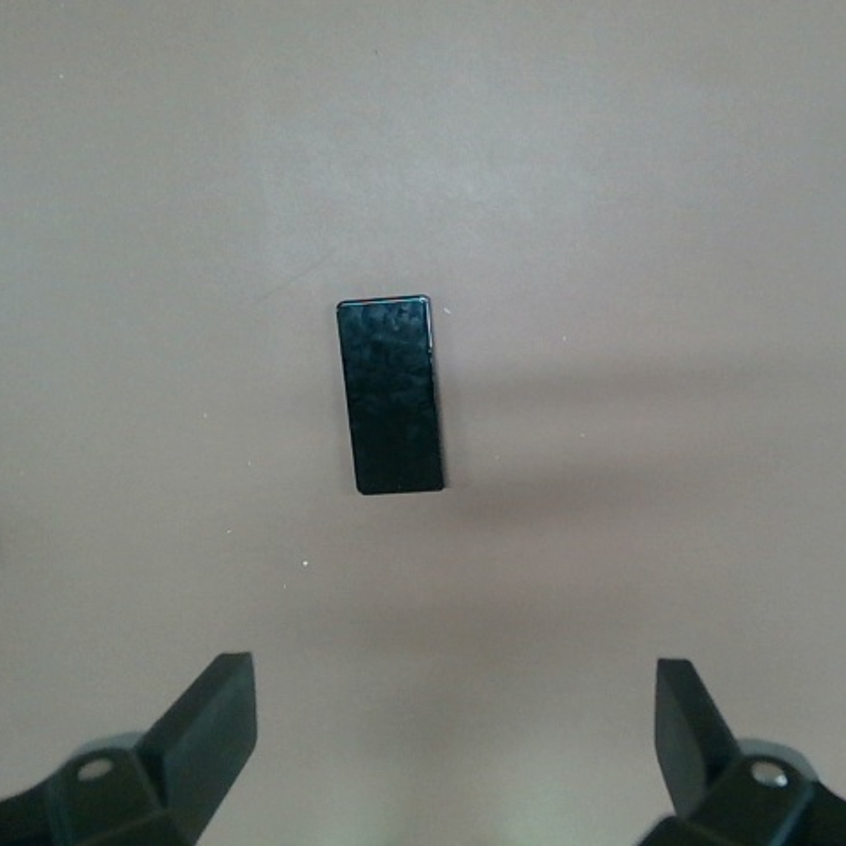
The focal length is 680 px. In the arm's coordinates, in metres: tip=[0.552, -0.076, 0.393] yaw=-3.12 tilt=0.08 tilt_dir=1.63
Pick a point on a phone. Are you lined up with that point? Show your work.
Phone: pixel (383, 333)
Spot straight below the gripper: (486, 402)
Gap right in the image ≈ -0.081 m
Gap up in the image ≈ 0.057 m
Image right, in the arm's axes = (cos(yaw), sin(yaw)) = (cos(-3.12), sin(-3.12)) = (-1.000, -0.022)
Image up, in the arm's axes = (-sin(yaw), cos(yaw)) = (0.022, -1.000)
Move = gap right × image right + gap up × image up = -0.081 × (-1.000, -0.022) + 0.057 × (0.022, -1.000) = (0.082, -0.055) m
New position = tip + move = (0.552, -0.076) + (0.082, -0.055) = (0.634, -0.131) m
Distance to move = √(0.082² + (-0.055)²) = 0.099 m
Lined up (within 0.02 m)? 0.099 ≥ 0.02, so no
